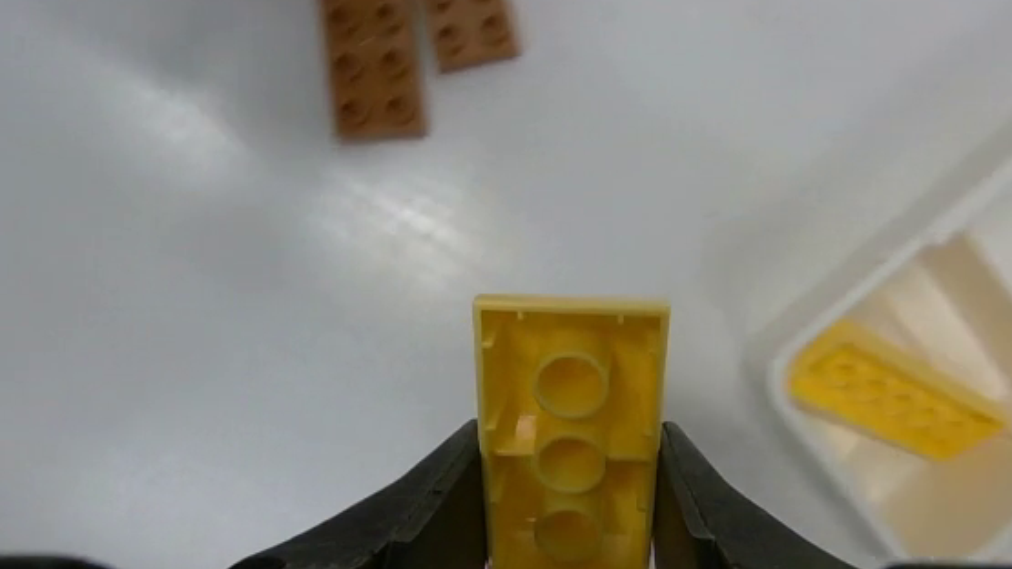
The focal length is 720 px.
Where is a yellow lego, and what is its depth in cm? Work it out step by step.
Pixel: (569, 365)
Opposite edges: (481, 447), (658, 452)
Size in pixels = sqrt((658 - 481)**2 + (452 - 447)**2) = 177 px
Actual size ~ 3.2 cm
Depth = focal length * actual size / size in pixels = 720 * 3.2 / 177 = 13.0 cm
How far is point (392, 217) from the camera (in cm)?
26.1
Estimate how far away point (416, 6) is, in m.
0.254
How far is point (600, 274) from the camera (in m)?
0.271
